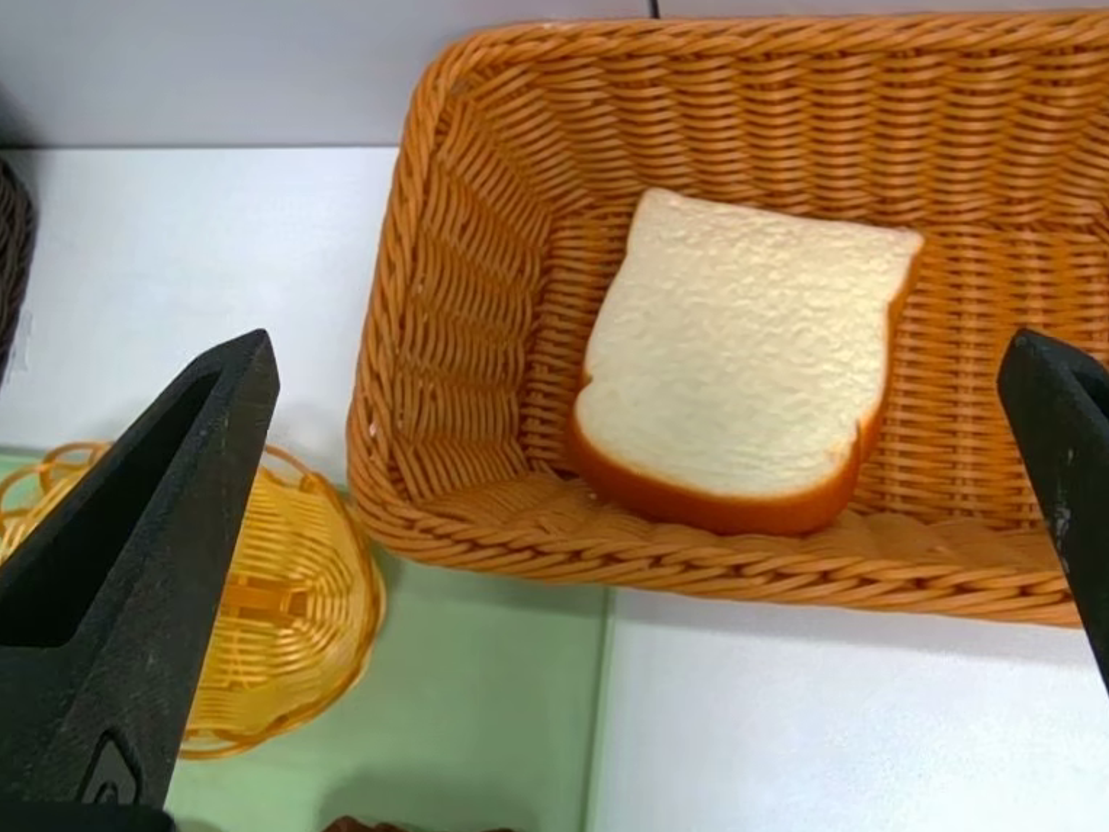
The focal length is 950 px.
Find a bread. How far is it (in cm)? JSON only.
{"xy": [736, 356], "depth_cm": 32.3}
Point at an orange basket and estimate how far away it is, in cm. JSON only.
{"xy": [1098, 145], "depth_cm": 33.2}
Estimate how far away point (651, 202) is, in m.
0.373
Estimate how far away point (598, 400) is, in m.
0.318
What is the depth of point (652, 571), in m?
0.284
